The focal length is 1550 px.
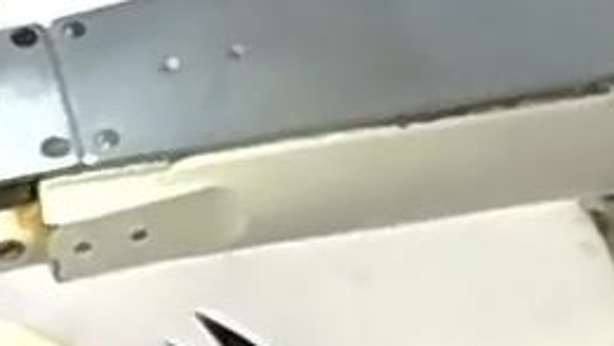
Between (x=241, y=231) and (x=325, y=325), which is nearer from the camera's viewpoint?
(x=241, y=231)

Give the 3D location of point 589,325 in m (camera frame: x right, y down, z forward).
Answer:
(0.082, 0.045, 0.465)

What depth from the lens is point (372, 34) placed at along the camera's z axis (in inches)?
14.09

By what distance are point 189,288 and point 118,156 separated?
0.468 feet

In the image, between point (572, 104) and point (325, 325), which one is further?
point (325, 325)

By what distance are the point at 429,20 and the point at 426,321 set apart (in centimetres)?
12.8

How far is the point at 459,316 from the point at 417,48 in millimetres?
130

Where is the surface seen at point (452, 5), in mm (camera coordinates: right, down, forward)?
(34, -39, 368)

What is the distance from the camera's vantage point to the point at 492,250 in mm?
482

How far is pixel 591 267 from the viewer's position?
48.0 centimetres

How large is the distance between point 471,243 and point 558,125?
13.6 centimetres

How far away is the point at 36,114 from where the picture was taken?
0.33 metres

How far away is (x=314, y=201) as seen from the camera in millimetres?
348

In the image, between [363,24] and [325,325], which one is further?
[325,325]

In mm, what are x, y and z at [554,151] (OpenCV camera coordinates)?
(55, -5, 357)

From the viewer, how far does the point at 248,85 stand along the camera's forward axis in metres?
0.34

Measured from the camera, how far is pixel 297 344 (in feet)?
1.50

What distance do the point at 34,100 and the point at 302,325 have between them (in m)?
0.15

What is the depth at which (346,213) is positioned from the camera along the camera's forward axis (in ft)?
1.17

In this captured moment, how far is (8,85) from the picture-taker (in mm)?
335

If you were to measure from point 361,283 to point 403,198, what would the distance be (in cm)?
11.8
